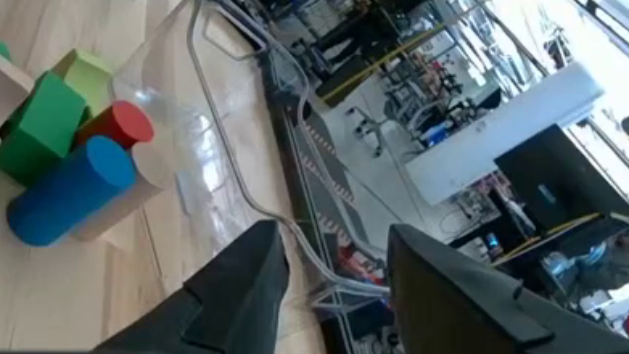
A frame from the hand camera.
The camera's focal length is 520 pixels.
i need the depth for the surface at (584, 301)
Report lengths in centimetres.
The depth is 295.0 cm.
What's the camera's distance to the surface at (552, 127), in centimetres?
It's 313.2 cm away.
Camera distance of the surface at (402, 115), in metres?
The surface at (402, 115) sits about 4.540 m away.
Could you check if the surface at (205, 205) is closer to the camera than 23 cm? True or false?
False
